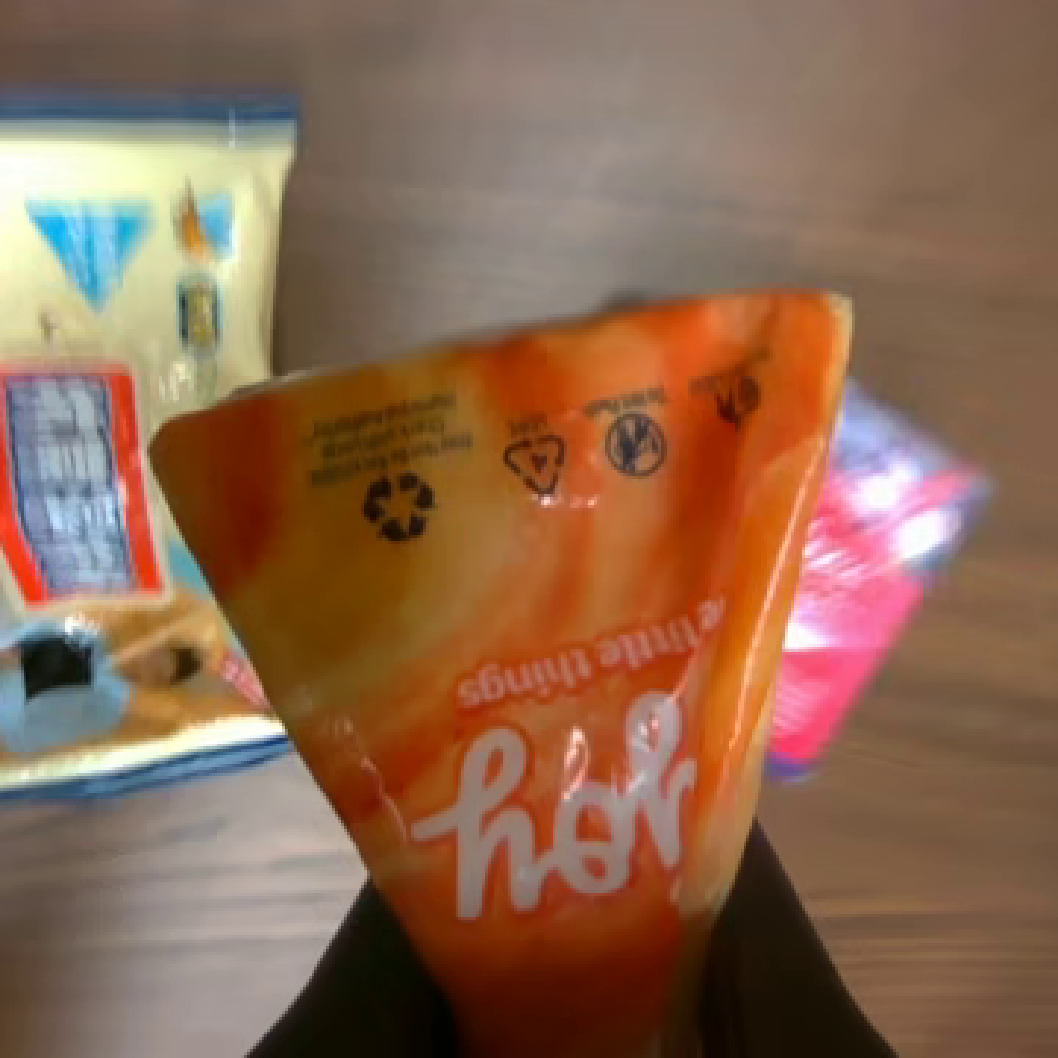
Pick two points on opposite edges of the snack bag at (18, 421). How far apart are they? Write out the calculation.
True span: about 21.1 cm
Opposite edges: (11, 794), (25, 98)
Span in pixels = sqrt((25 - 11)^2 + (794 - 98)^2) = 696 px
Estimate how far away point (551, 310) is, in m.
0.328
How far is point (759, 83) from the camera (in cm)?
32.0
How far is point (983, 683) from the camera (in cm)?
40.6
